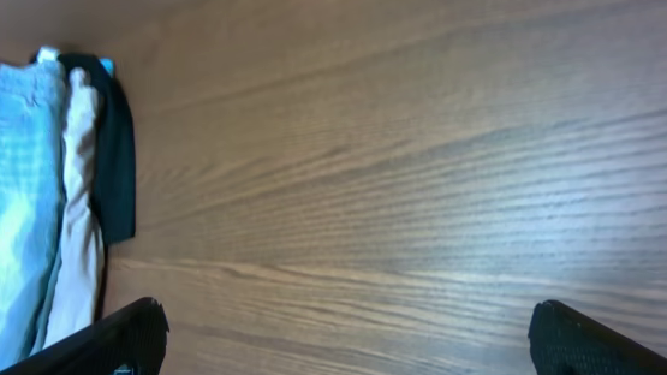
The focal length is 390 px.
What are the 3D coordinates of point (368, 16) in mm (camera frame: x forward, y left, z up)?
(406, -37, 181)

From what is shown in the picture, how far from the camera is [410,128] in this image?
362 millimetres

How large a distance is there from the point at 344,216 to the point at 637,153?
242mm

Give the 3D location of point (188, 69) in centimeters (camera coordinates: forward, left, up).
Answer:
(54.8, 20.3, 16.6)

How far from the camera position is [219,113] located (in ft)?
1.639

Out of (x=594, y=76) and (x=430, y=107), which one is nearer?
(x=594, y=76)

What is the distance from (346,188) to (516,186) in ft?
0.510

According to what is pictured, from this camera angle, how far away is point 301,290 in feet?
1.298

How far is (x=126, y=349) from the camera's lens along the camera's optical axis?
82mm

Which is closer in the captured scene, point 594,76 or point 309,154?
point 594,76

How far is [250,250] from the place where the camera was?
437mm

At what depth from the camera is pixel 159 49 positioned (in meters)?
0.592

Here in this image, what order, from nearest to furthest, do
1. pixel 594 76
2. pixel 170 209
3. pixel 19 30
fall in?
pixel 594 76 → pixel 170 209 → pixel 19 30

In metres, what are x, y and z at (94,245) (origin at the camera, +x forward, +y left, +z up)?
(0.559, 0.336, -0.082)

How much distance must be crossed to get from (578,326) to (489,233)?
24.9 centimetres

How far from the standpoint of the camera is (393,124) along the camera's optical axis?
14.63 inches

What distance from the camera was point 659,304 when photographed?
25.0 centimetres

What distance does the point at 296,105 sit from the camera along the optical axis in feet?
1.434

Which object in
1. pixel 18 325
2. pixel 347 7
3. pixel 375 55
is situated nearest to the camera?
pixel 375 55

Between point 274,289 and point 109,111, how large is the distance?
1.288ft

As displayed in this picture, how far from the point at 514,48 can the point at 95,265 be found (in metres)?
0.581

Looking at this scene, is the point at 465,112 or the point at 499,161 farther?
the point at 465,112

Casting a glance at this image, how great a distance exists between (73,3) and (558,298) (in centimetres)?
71.9
